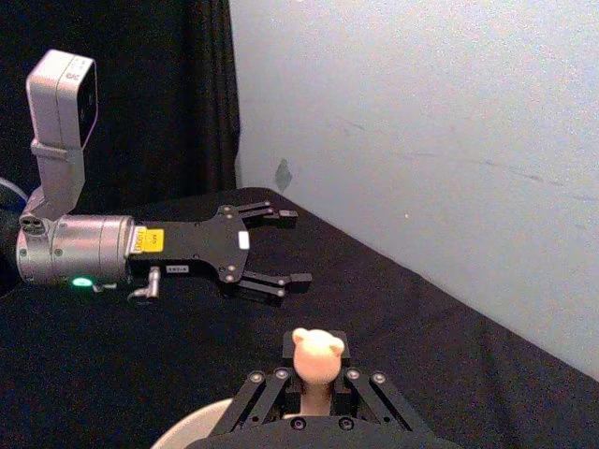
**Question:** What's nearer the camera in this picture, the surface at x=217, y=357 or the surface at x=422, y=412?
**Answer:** surface at x=422, y=412

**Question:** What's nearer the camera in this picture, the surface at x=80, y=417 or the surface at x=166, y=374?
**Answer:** surface at x=80, y=417

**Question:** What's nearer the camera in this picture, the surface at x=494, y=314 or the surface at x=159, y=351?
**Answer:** surface at x=159, y=351

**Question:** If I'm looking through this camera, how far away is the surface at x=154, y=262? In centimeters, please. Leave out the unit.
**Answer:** 29.7

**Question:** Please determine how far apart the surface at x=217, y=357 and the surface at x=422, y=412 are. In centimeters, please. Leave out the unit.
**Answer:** 20.1

